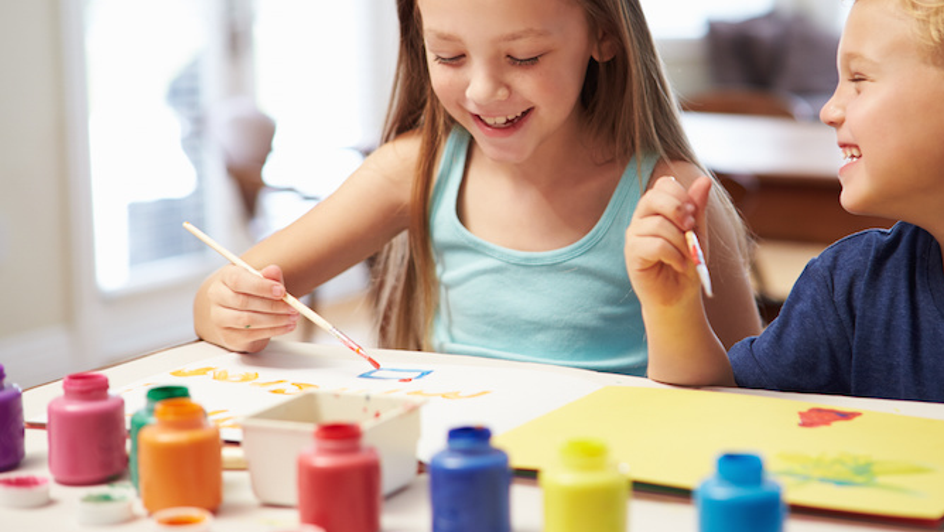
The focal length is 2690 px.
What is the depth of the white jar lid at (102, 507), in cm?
148.9
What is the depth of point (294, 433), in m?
1.510
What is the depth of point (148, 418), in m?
1.546
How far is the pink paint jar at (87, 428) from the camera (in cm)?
155.2
